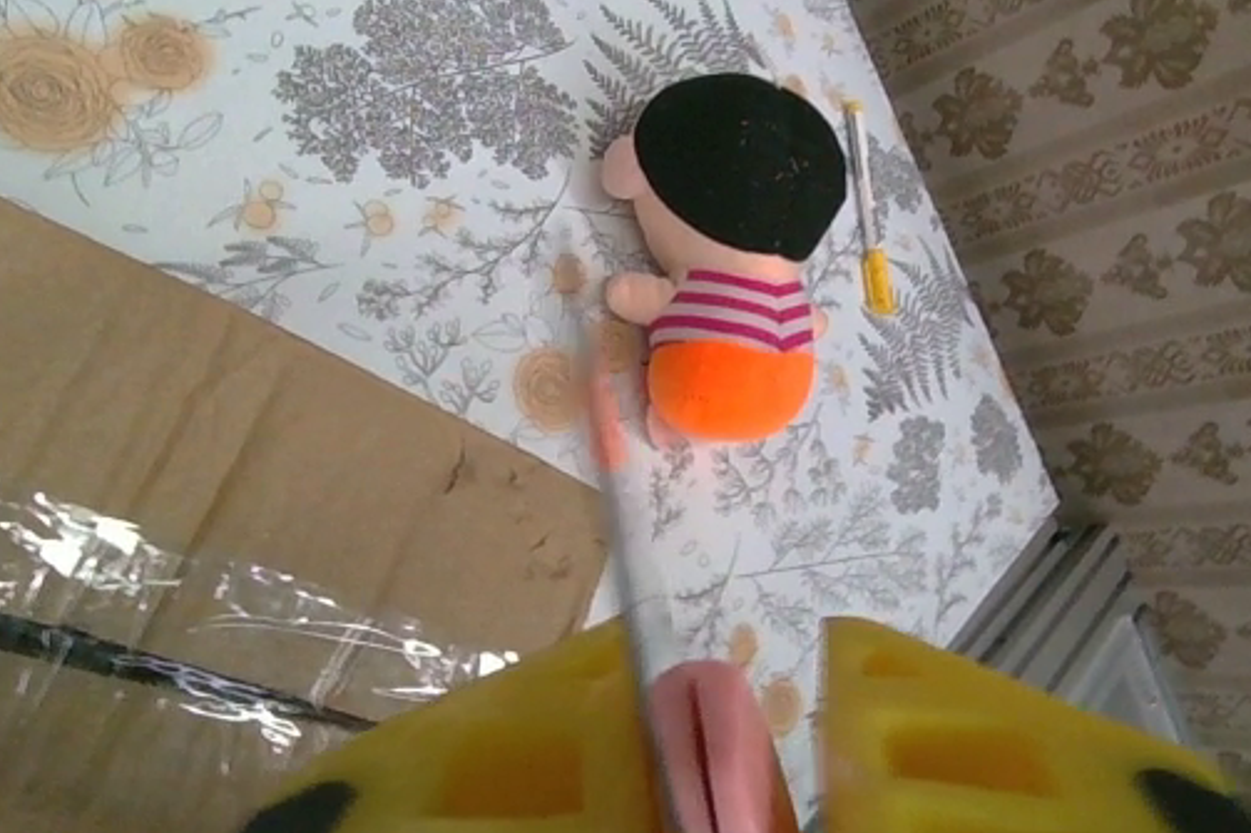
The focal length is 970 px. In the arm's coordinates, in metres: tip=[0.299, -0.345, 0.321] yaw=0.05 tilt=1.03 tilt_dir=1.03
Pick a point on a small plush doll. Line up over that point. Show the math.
Small plush doll: pixel (732, 165)
Where the gripper would land: (270, 665)
Gap right in the image ~ 0.193 m
Gap up in the image ~ 0.209 m
Image right, in the arm's axes = (cos(yaw), sin(yaw)) = (cos(0.05), sin(0.05)) = (0.999, 0.050)
Image up, in the arm's axes = (-sin(yaw), cos(yaw)) = (-0.050, 0.999)
Move = gap right * image right + gap up * image up = 0.193 * (0.999, 0.050) + 0.209 * (-0.050, 0.999) = (0.182, 0.218) m
Target = tip + move = (0.299, -0.345) + (0.182, 0.218) = (0.481, -0.127) m
Distance to move = sqrt(0.182**2 + 0.218**2) = 0.284 m
Lined up already (within 0.02 m)? 0.284 >= 0.02, so no
